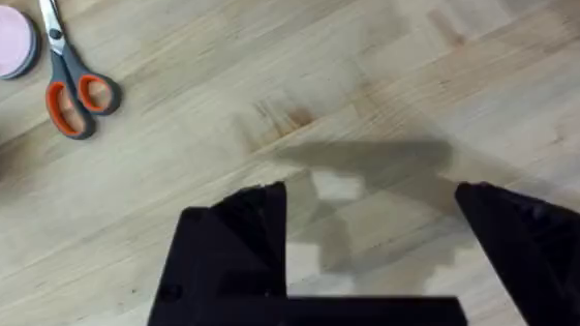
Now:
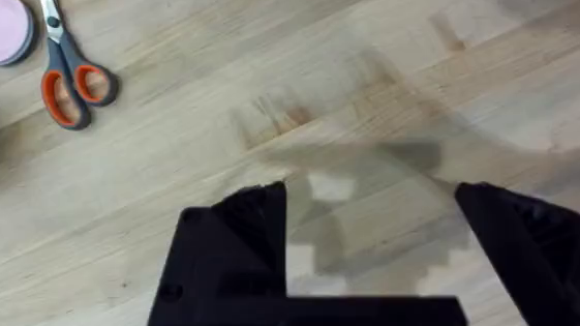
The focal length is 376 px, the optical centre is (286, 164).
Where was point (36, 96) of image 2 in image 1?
[41, 108]
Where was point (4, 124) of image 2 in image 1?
[12, 136]
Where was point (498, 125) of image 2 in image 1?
[501, 119]
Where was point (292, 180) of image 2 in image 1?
[293, 181]
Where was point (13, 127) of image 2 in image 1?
[21, 139]
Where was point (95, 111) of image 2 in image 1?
[99, 120]
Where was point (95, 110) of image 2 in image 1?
[99, 119]
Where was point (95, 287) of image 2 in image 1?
[105, 293]
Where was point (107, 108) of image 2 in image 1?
[110, 116]
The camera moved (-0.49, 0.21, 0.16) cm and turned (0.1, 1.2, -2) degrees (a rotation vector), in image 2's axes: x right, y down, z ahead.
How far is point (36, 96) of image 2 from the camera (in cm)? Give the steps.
Match in image 1: (41, 108)
Lens distortion: small
With the camera's turn undone = (41, 108) rotated by (-0.1, -1.2, 2) degrees = (32, 99)
Shift in x = 32 − 36 = -4 px, too small to triangulate
Depth ≈ 41.6 cm
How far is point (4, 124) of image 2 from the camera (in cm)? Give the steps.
Match in image 1: (12, 136)
Lens distortion: small
With the camera's turn undone = (12, 136) rotated by (-0.1, -1.2, 2) degrees = (1, 126)
Shift in x = 1 − 4 = -3 px, too small to triangulate
Depth ≈ 41.9 cm
